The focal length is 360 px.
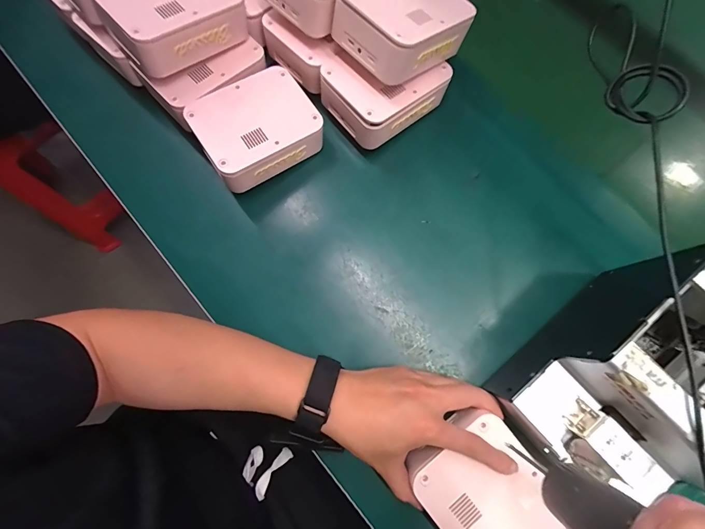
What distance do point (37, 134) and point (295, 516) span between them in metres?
0.924

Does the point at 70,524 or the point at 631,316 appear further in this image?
the point at 631,316

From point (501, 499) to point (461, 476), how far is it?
3.8 cm

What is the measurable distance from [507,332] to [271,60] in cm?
41.6

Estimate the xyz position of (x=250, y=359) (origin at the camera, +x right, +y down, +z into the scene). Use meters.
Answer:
(-0.090, 0.084, 0.316)

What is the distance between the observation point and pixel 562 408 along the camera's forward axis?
29.3 centimetres

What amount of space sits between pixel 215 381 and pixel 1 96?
710 mm

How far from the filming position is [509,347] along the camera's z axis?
1.240 ft

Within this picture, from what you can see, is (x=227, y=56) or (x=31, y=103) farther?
(x=31, y=103)

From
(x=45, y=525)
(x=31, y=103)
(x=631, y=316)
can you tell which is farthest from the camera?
(x=31, y=103)

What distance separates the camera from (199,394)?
32.1 cm

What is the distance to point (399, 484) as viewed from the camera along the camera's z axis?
12.33 inches

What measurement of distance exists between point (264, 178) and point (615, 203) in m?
0.411

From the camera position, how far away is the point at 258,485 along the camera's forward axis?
41.0cm

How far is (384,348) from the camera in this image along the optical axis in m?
0.388

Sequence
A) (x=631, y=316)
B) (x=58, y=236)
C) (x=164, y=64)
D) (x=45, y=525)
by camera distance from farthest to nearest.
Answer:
(x=58, y=236)
(x=164, y=64)
(x=631, y=316)
(x=45, y=525)

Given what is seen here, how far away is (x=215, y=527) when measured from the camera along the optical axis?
0.391 meters

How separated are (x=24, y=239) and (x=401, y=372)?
155.8cm

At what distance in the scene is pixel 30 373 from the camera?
0.257m

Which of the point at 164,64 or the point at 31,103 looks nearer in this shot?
the point at 164,64

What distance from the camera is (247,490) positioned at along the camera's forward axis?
41.1 cm

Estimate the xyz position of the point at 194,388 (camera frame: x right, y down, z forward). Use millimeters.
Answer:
(-140, 110, 317)

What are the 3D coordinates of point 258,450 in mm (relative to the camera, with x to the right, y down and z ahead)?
(-106, 210, 403)
